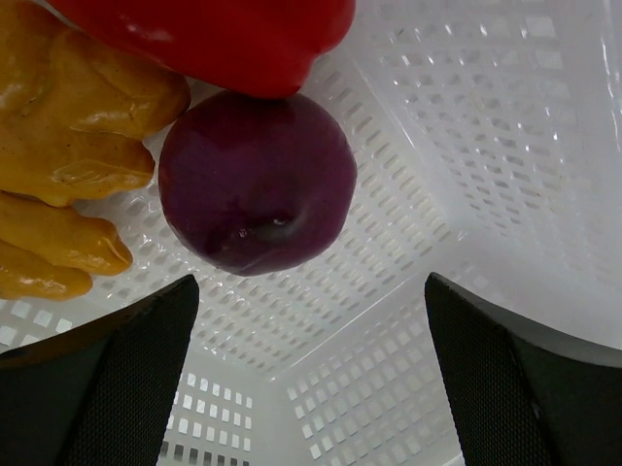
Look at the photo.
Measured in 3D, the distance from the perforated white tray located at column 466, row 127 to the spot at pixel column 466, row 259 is 4.6 in.
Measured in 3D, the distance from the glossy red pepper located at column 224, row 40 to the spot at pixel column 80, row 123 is 2.6 in.
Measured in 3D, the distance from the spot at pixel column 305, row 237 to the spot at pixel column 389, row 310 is 5.8 in.
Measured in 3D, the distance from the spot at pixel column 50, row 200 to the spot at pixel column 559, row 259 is 9.3 in.
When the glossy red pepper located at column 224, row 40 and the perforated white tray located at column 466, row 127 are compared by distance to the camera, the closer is the glossy red pepper.
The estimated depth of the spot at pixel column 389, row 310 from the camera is 10.6 in.
